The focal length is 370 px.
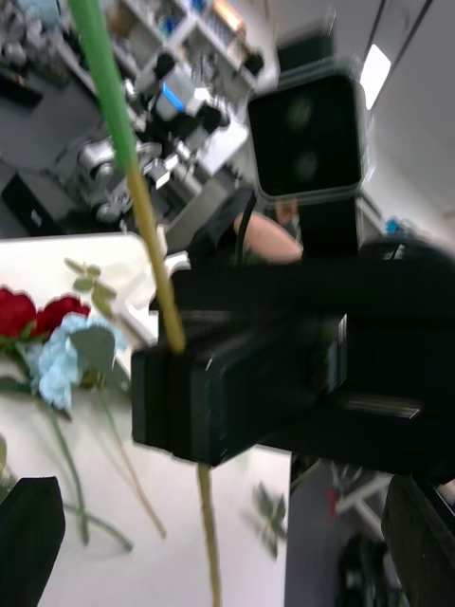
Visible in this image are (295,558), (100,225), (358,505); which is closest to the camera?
(295,558)

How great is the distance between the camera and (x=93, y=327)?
48.1 cm

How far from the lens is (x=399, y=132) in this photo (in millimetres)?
4445

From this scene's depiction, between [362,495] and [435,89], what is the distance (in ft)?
11.640

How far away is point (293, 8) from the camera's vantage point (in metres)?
4.211

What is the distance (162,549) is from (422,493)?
0.466 meters

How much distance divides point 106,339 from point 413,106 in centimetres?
448.7

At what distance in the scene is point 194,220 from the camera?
166.2cm

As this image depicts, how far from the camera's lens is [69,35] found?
5.632ft

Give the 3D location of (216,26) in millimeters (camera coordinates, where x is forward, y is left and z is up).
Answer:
(4668, 112, 3530)

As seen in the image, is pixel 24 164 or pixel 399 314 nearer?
pixel 399 314

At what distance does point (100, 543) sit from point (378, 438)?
40.6 centimetres

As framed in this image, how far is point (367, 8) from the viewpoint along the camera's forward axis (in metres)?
3.319

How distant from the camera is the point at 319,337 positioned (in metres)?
0.109

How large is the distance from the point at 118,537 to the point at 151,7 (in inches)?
235.06

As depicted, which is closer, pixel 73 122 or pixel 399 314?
pixel 399 314

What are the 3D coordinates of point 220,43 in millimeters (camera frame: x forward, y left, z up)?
(4702, 64, 3334)

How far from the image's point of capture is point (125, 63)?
4.879 meters

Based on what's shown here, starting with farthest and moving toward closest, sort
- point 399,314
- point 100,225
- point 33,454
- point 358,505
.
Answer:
point 358,505 > point 100,225 > point 33,454 > point 399,314

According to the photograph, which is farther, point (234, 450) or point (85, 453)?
point (85, 453)

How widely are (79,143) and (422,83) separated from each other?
3.281 meters

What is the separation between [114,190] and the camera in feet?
7.316

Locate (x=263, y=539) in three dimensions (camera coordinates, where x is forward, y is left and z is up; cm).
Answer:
(61.6, -6.5, -39.4)
